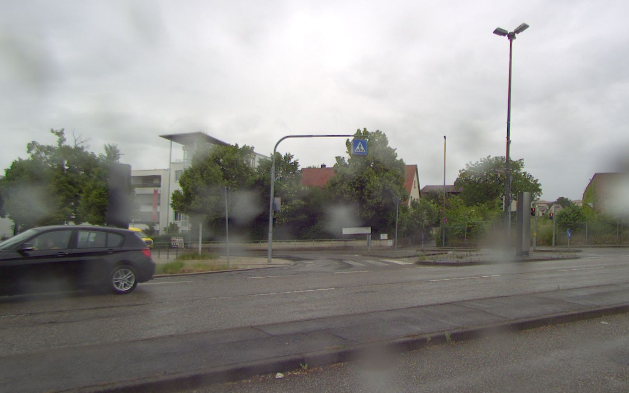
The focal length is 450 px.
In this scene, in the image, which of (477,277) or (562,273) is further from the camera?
(562,273)

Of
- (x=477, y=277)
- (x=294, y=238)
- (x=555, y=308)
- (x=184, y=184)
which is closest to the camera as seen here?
(x=555, y=308)

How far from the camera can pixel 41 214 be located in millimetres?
35867

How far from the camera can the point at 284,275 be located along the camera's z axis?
40.8 ft

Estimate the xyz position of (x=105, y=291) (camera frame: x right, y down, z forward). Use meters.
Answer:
(-4.37, 1.91, 9.36)

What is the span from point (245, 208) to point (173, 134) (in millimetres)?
27085

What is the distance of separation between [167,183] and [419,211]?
46993 mm

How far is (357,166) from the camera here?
140 ft

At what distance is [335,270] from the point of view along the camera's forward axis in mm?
13689

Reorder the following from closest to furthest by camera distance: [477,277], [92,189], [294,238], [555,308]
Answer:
1. [555,308]
2. [477,277]
3. [92,189]
4. [294,238]

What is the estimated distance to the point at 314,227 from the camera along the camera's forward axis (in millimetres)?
47156

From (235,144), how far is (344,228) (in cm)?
1666

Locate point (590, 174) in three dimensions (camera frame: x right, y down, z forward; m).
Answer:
(45.61, -3.47, 72.42)

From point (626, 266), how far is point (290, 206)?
35449 mm

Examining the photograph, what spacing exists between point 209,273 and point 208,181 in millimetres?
15516

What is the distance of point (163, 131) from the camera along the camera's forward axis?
229 ft

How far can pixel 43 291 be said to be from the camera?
926cm

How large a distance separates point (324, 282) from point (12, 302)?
20.5ft

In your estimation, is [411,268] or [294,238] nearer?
[411,268]

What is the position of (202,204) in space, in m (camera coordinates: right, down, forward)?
(-6.88, 0.50, 27.54)

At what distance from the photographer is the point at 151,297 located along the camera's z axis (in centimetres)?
854

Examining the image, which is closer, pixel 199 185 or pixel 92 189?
pixel 199 185

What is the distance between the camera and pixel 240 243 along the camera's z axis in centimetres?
5014
